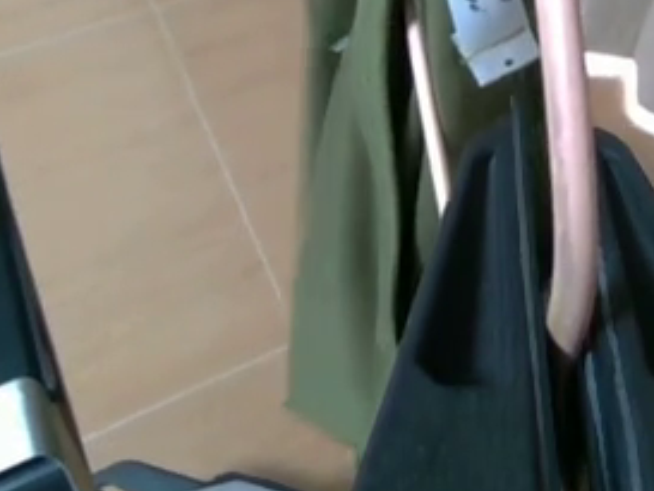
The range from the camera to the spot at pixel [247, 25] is 1.566 meters.
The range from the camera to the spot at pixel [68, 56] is 1.590 meters.
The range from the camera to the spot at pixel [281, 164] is 1.399 meters.
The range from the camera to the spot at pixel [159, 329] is 1.282 meters.
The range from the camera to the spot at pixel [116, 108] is 1.510 meters.
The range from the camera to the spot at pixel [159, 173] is 1.426 meters.
